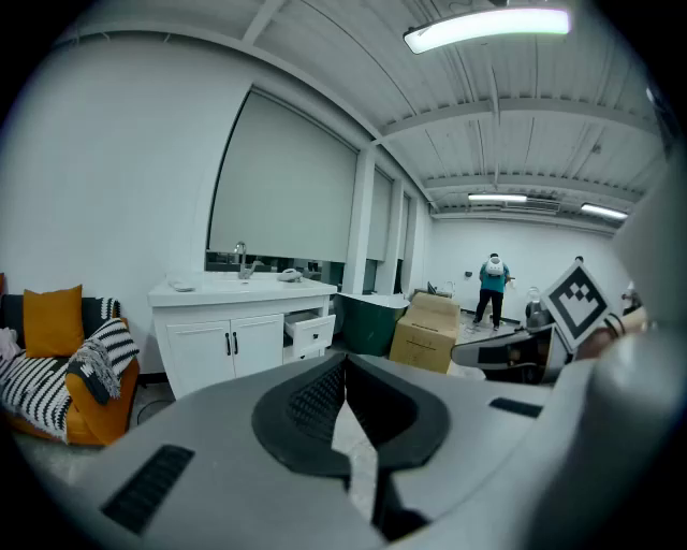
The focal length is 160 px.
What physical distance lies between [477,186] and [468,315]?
2.995m

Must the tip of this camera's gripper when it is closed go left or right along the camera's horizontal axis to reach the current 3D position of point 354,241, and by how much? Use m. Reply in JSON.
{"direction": "right", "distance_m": 0.141}

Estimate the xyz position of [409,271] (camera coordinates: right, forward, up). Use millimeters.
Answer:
(1472, 3472, 83)

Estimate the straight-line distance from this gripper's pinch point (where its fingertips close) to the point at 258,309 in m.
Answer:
0.816

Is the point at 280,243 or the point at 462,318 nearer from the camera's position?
the point at 280,243

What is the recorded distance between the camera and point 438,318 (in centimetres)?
152.2

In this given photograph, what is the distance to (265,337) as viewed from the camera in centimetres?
82.3

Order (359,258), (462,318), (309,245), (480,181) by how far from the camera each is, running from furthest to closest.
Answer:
(462,318)
(480,181)
(359,258)
(309,245)

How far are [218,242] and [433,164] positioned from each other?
3.630 metres

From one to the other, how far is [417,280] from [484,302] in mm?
1613

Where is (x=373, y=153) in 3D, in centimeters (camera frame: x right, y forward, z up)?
(44.4, 209.3, 184.3)

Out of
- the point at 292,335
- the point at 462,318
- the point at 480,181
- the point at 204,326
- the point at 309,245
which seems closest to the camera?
the point at 204,326

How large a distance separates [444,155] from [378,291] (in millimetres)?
2804

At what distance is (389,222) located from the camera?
114.61 inches

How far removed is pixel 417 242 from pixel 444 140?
7.153 feet

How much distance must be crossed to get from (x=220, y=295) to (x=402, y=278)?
3491mm

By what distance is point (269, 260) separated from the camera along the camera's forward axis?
1626 mm

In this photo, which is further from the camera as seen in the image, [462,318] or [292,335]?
[462,318]

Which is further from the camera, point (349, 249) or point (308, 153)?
point (349, 249)

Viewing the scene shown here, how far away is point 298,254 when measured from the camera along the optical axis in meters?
1.670

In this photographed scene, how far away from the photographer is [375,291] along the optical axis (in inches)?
120.44

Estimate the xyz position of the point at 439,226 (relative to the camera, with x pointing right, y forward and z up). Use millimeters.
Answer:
(2902, 4384, 1480)

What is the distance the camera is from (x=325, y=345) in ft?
3.308

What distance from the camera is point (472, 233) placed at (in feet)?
12.427

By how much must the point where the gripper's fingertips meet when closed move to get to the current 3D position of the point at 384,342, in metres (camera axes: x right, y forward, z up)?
(0.410, 1.439, -0.629)

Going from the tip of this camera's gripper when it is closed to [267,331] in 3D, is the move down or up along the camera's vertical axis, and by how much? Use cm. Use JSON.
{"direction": "down", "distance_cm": 26.2}

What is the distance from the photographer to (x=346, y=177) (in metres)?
2.004
